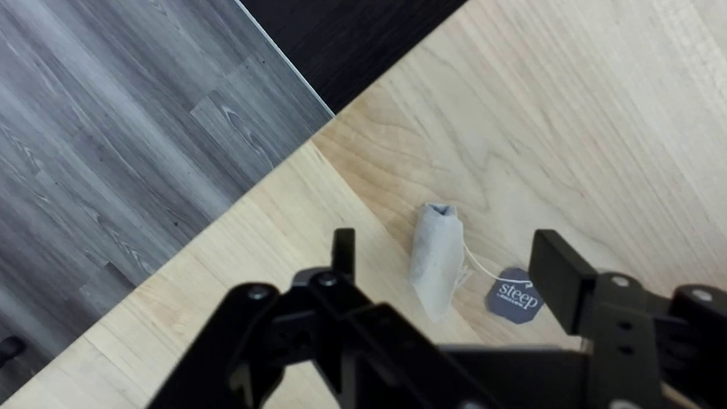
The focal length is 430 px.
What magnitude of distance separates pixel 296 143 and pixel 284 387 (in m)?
0.896

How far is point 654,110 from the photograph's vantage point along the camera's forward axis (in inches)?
7.88

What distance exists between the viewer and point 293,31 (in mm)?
1025

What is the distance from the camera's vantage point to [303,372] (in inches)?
9.44

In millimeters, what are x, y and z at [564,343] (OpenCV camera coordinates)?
(108, 74, 230)

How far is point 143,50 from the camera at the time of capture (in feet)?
3.451

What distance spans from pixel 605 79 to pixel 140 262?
124.1 centimetres

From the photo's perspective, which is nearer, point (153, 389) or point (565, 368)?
point (565, 368)

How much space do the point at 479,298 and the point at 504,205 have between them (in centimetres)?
5.1

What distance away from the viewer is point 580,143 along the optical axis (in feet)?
0.672

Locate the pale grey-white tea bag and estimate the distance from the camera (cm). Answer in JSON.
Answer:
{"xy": [437, 265], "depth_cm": 19.5}

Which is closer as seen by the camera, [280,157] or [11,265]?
[280,157]

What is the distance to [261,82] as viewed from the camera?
1.058 metres

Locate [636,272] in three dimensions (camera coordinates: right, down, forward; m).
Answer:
(0.139, 0.035, 0.219)

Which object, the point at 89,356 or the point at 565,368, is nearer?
the point at 565,368

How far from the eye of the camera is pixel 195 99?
3.528 feet

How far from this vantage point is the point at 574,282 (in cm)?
13.1

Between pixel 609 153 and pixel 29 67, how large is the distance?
1.317 m
